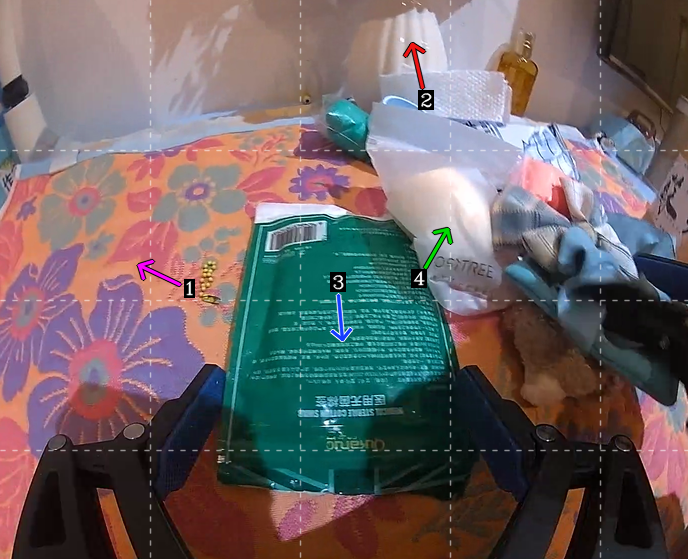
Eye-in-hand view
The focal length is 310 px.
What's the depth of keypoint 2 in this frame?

roughly 18.9 cm

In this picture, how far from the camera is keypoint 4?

roughly 11.8 cm

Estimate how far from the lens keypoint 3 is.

roughly 11.6 cm

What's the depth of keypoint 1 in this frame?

roughly 14.6 cm

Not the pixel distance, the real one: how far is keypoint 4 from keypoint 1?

roughly 15.9 cm

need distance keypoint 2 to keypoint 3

roughly 23.0 cm

